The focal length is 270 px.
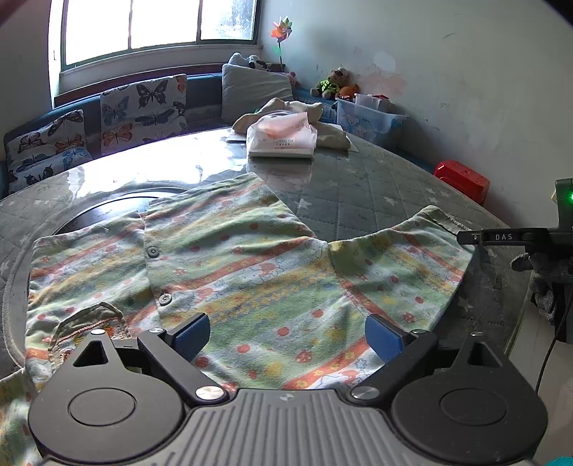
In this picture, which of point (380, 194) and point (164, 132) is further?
point (164, 132)

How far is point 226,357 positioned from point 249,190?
9.25 inches

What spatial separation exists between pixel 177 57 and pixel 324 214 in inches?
102.30

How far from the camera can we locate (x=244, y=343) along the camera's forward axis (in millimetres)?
187

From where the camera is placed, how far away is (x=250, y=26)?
218.5 cm

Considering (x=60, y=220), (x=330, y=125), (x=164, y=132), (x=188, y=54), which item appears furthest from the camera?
(x=188, y=54)

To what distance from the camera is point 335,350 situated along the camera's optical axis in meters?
0.189

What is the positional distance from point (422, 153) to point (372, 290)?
165.7 centimetres

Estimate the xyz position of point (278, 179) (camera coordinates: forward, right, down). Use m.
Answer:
(0.401, -0.016, -0.109)

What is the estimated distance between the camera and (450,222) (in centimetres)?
35.6

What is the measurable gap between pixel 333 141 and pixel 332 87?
162.9 centimetres

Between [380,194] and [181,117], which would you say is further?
[181,117]

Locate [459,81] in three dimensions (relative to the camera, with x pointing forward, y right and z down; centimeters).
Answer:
(109.8, 101.7, -100.2)

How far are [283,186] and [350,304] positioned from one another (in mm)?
226

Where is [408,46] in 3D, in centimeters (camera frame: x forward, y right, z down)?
(123.6, 78.6, -133.7)

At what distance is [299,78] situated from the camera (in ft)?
6.921

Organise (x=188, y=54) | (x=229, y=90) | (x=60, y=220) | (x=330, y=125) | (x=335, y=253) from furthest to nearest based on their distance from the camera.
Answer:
1. (x=188, y=54)
2. (x=229, y=90)
3. (x=330, y=125)
4. (x=60, y=220)
5. (x=335, y=253)

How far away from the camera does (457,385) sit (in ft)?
0.180

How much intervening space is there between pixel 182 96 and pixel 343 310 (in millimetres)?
1873

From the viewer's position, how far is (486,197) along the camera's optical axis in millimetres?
1252

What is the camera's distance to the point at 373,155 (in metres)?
0.545

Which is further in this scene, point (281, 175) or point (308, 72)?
point (308, 72)

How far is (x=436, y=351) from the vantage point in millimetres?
76
